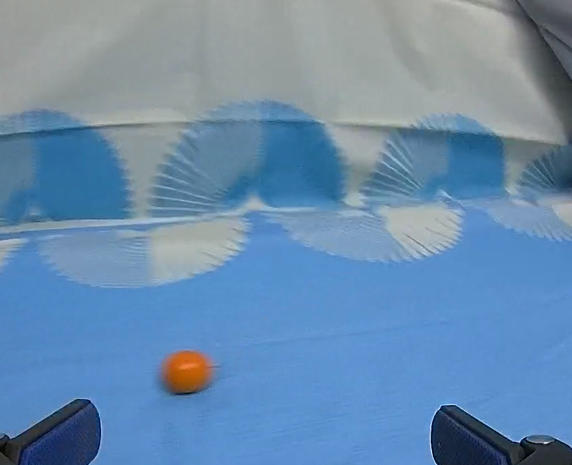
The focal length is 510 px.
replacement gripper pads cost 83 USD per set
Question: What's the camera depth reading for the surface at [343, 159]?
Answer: 0.70 meters

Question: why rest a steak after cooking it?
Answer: so it keeps its juices

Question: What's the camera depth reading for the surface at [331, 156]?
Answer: 0.70 meters

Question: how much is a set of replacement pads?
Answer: A set costs 83 USD.

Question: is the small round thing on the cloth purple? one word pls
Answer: Orange

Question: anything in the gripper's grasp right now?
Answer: nothing, the jaws are empty

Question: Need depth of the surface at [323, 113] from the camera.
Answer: 0.68 meters

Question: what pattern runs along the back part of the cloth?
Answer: fan-like scalloped circles

